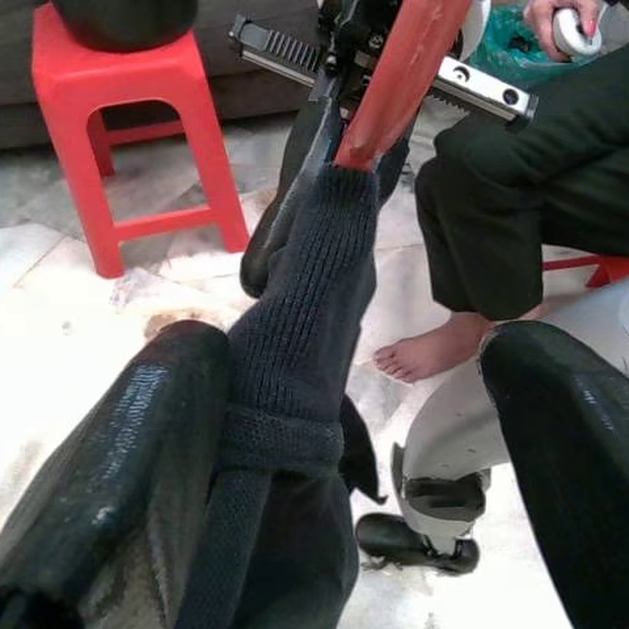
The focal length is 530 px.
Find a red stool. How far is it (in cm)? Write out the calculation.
Position in the image: (77, 81)
Edge pixels: (57, 152), (213, 108)
Apparent size = √((213 − 57)² + (152 − 108)²) = 162 px
Actual size ≈ 29.2 cm
Distance from the camera = focal length × actual size ÷ apparent size = 530 × 29.2 ÷ 162 = 95.5 cm
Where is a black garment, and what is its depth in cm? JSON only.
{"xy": [623, 169], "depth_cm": 58.2}
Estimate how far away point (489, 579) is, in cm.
80.8
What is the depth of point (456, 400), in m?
0.420
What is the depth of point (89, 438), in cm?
6.2
